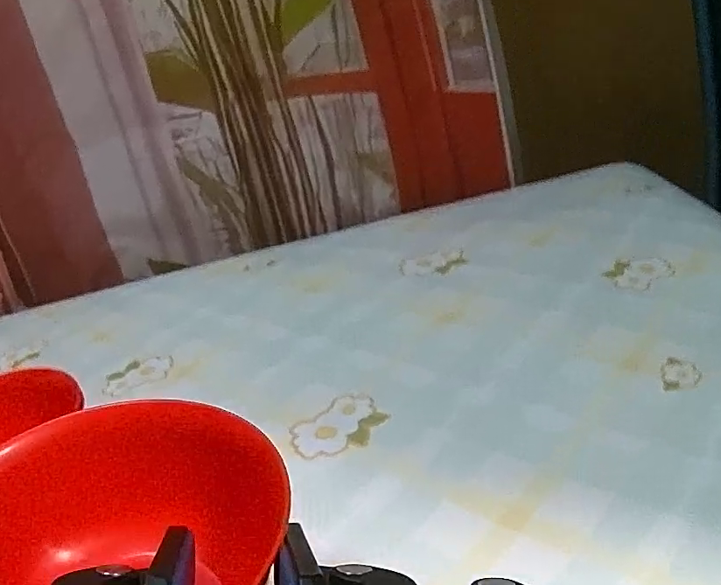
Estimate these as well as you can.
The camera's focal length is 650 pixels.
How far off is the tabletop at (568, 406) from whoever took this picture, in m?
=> 0.281
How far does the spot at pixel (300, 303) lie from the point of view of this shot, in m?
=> 0.427
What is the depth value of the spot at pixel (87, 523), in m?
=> 0.179
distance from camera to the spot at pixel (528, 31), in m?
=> 0.537
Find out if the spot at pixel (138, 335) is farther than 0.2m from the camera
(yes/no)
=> Yes
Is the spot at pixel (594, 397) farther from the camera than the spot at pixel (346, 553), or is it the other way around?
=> spot at pixel (594, 397)
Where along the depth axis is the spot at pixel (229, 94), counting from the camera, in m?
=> 0.552
